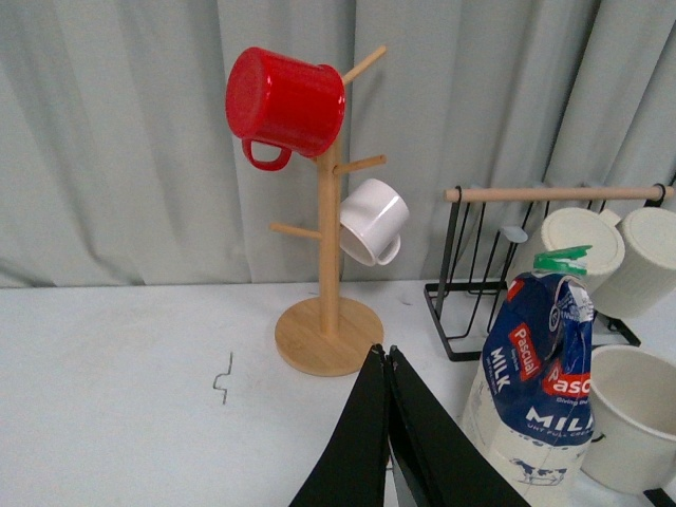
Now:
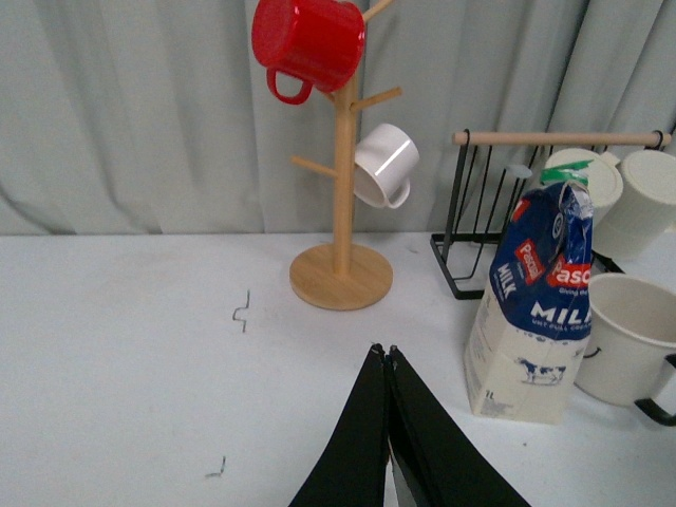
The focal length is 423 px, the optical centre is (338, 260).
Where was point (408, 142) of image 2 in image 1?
[396, 198]
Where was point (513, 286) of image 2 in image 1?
[507, 379]
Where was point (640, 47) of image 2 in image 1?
[638, 97]
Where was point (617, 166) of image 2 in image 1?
[618, 226]
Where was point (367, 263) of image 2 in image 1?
[356, 320]
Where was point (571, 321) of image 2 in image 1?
[571, 429]
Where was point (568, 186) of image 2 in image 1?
[565, 283]
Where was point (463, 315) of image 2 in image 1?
[457, 380]
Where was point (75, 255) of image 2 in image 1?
[53, 310]
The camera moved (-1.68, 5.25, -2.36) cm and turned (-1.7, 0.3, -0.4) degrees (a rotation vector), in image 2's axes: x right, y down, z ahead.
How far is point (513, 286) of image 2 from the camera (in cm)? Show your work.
Match in image 1: (507, 379)
Lens distortion: small
With the camera's turn undone = (507, 379) rotated by (1.7, -0.3, 0.4) degrees = (502, 366)
Parallax in y = 366 - 286 = 80 px
Pixels from centre = 366 - 260 = 106 px
Depth = (focal length * move down - pixels from centre * move ahead) / parallax = (423 * 5.25 - 106 * (-2.36)) / 80 = (2220.75 - (-250.16)) / 80 = 2470.91 / 80 = 30.9 cm
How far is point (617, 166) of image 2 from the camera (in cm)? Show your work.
Match in image 1: (618, 226)
Lens distortion: small
With the camera's turn undone = (618, 226) rotated by (1.7, -0.3, 0.4) degrees = (616, 215)
Parallax in y = 215 - 166 = 49 px
Pixels from centre = 215 - 260 = -45 px
Depth = (focal length * move down - pixels from centre * move ahead) / parallax = (423 * 5.25 - (-45) * (-2.36)) / 49 = (2220.75 - 106.2) / 49 = 2114.55 / 49 = 43.2 cm
